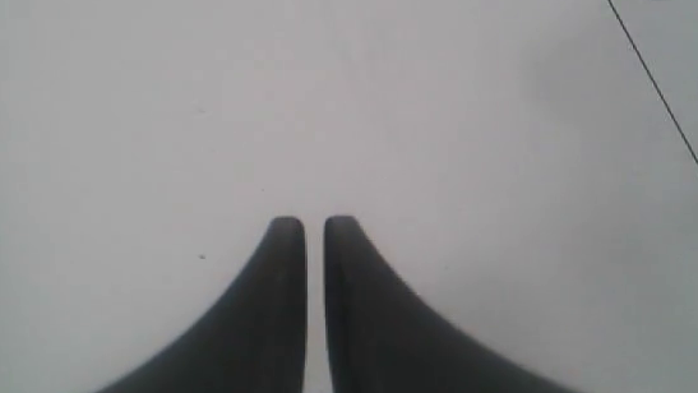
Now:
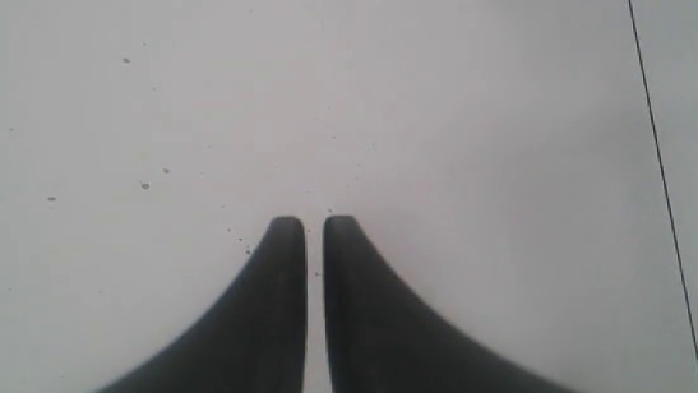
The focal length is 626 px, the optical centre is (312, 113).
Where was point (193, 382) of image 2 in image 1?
on the gripper
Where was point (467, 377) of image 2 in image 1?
on the gripper
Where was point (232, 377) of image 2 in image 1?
on the gripper
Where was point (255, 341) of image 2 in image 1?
on the gripper
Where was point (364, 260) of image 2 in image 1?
on the gripper
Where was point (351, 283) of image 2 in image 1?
on the gripper
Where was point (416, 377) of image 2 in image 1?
on the gripper
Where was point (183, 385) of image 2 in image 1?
on the gripper
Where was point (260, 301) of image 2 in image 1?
on the gripper
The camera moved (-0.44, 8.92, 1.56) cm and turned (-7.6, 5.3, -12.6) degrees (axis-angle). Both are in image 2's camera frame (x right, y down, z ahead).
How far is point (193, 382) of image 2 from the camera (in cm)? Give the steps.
Match in image 1: it moves with the camera, so can't triangulate
Depth by eye ≈ 6.1 cm
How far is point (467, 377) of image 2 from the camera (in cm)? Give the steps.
Match in image 1: it moves with the camera, so can't triangulate
Depth by eye ≈ 6.3 cm
